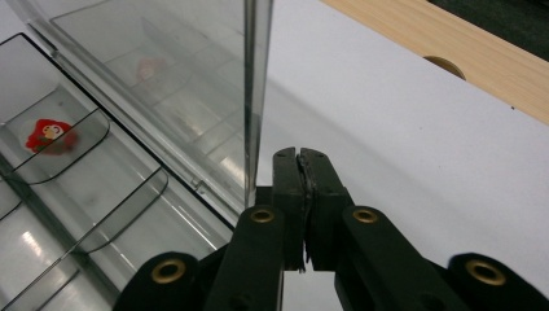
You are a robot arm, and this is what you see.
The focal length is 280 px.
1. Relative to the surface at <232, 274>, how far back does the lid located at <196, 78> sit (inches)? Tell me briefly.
6.3 in, approximately.
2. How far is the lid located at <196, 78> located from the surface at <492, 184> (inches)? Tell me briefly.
Straight line: 8.6 in.
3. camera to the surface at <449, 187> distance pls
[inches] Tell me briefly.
Somewhere near 7.1 in.
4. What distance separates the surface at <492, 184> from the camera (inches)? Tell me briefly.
I'd estimate 7.1 in.
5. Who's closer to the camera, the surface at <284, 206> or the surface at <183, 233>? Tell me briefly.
Looks like the surface at <284, 206>.
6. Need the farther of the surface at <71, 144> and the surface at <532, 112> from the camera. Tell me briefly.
the surface at <532, 112>
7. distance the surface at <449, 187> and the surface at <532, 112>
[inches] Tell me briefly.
They're about 5.0 in apart.
